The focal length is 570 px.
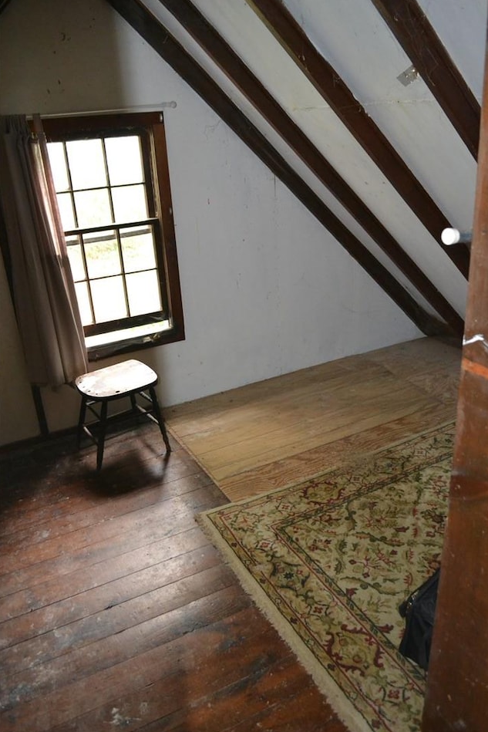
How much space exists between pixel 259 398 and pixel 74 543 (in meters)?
1.74

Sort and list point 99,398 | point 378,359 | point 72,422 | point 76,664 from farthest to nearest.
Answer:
point 378,359 → point 72,422 → point 99,398 → point 76,664

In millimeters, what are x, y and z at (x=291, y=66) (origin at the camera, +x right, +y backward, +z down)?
(226, -2749, -1439)

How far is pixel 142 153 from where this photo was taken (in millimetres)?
3456

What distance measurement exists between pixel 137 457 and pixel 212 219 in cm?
161

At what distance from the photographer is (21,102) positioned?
302 centimetres

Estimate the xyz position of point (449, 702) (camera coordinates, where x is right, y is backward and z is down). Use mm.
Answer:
(580, -1617, 950)

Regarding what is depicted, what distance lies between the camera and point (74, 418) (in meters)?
3.70

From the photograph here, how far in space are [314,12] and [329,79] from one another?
34 cm

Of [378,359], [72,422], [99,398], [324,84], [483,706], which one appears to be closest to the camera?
[483,706]

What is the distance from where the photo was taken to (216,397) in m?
4.14

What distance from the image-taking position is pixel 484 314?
1.28 metres

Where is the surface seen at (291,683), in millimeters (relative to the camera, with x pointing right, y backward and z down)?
(169, -2020, 1119)

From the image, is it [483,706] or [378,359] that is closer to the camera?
[483,706]

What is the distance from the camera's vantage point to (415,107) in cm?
241

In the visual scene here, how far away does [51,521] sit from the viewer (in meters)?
2.91

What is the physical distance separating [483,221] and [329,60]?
1.69 metres

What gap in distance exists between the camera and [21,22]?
292cm

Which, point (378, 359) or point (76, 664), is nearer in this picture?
point (76, 664)

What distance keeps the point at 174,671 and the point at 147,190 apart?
2657 millimetres

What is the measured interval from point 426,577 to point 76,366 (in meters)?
2.21

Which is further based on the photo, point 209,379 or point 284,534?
point 209,379

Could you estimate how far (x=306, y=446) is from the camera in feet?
11.3
